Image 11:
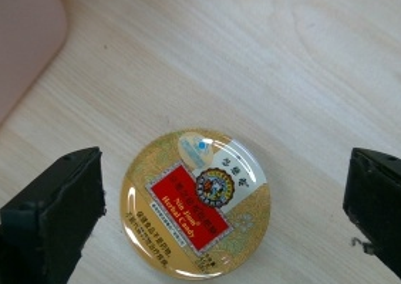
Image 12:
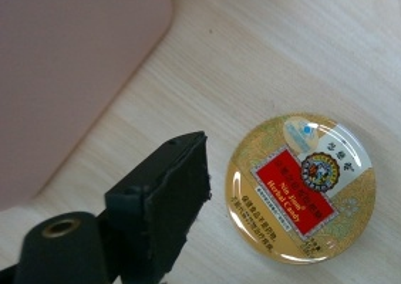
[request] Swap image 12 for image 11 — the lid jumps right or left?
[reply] left
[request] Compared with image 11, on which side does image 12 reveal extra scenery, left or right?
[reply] left
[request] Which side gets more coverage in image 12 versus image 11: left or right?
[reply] left
